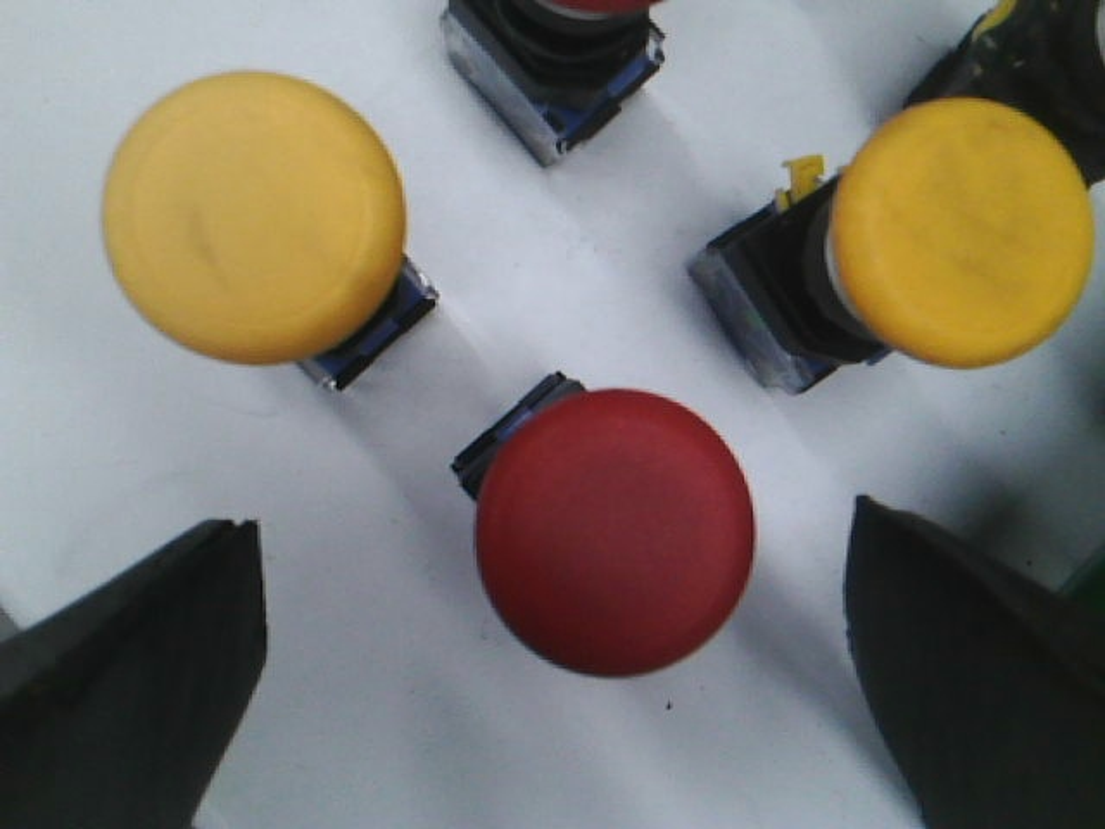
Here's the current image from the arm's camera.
What is the depth value of the yellow button @ column 254, row 216 (inches)? Roughly is fine.
Roughly 4 inches.
Can the hand, opened 2.7 inches, get around the red button @ column 615, row 534? (Y/N)
Y
